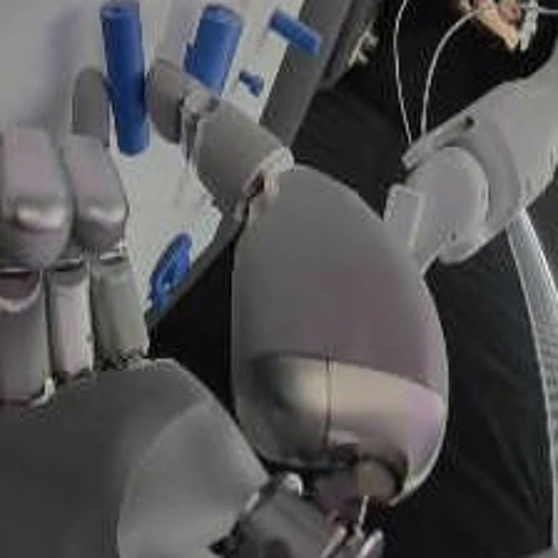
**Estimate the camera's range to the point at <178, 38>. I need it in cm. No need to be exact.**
Around 15 cm.

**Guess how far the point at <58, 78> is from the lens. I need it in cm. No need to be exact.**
Depth: 10 cm.

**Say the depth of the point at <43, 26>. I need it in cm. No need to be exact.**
I'd say 8 cm.

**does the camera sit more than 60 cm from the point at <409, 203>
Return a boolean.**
False

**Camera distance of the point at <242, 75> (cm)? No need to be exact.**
I'd say 24 cm.

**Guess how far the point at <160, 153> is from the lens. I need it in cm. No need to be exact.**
The camera is 20 cm from the point at <160, 153>.

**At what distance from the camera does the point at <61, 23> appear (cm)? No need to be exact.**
It's roughly 8 cm from the lens.

